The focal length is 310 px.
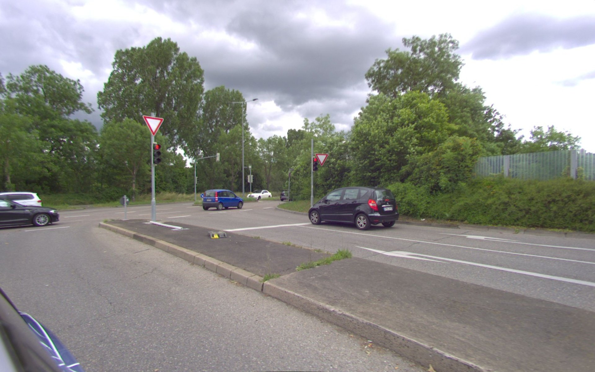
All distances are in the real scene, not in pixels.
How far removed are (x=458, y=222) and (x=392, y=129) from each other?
22.7ft

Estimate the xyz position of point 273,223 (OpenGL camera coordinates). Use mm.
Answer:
(-866, -1634, -13547)

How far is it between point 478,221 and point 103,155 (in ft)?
122

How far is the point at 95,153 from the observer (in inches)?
1530

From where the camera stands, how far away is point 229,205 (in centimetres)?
2365

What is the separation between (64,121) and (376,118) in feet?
132

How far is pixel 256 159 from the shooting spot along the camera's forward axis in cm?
4961

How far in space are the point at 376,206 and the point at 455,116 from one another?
13.3m

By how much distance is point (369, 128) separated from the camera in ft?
53.5

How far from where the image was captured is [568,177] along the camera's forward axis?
9.92 meters

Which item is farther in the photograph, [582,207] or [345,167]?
[345,167]

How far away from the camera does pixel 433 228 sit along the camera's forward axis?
448 inches

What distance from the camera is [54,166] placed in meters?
38.2

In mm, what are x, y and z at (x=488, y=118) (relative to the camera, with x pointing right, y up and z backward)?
(18951, 6263, -29915)

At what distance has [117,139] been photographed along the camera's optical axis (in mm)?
33760

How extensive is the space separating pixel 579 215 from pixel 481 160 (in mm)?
4174

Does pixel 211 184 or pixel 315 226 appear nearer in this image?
pixel 315 226

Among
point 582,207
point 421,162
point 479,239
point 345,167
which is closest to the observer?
point 479,239

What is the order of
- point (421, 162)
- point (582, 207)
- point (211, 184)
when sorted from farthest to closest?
point (211, 184) → point (421, 162) → point (582, 207)

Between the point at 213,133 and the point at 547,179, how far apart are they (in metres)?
59.5

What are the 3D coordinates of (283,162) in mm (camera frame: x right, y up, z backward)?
(-1793, 4147, -59066)

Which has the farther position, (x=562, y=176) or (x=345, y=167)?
(x=345, y=167)

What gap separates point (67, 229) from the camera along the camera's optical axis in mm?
11842
